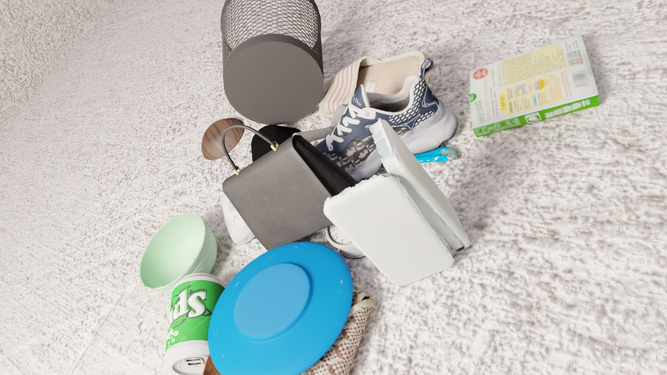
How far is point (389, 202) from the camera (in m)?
0.539
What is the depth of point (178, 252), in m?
0.818
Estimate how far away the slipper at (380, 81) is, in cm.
84.6
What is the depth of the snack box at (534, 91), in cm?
70.9
